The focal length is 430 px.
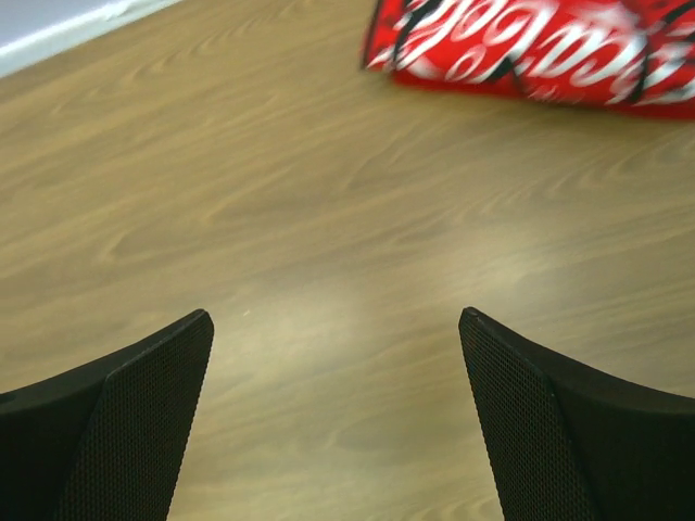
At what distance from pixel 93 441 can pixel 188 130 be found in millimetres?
377

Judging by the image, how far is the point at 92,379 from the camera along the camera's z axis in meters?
0.088

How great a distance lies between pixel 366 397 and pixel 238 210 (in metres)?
0.197

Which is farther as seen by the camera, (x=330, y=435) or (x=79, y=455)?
(x=330, y=435)

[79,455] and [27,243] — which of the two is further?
[27,243]

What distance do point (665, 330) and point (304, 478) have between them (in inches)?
11.52

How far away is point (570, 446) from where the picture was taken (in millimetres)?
75

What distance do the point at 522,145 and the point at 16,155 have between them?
1.661ft

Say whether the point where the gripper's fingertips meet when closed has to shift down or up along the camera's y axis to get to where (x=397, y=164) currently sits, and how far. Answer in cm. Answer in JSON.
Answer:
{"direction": "up", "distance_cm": 10.2}

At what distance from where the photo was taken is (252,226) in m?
0.379

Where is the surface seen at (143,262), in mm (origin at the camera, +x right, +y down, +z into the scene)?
(-195, -1, 399)

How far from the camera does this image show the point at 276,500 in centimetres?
34.6

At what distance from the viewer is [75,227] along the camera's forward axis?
0.422 m

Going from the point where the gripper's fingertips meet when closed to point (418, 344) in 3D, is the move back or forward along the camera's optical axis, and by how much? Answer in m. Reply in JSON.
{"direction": "forward", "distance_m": 0.186}

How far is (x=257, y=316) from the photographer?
368mm

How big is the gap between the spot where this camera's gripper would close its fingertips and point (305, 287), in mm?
215

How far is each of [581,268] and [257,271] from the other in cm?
25.9

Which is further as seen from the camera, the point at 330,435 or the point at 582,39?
the point at 330,435

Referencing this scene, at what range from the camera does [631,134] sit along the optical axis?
0.319 m

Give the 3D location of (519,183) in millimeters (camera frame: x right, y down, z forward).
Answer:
(132, -62, 333)

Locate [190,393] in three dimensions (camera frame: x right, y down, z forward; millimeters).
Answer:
(-48, 39, 128)

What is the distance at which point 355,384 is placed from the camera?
34.2cm

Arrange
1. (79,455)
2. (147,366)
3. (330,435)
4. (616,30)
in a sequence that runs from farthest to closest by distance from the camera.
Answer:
(330,435), (616,30), (147,366), (79,455)

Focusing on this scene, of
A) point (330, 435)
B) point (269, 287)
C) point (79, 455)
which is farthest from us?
point (269, 287)

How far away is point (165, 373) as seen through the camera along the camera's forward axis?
0.112m

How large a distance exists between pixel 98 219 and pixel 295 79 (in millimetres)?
237

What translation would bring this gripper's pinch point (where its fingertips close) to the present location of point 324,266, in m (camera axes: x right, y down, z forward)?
(-0.016, -0.017, 0.211)
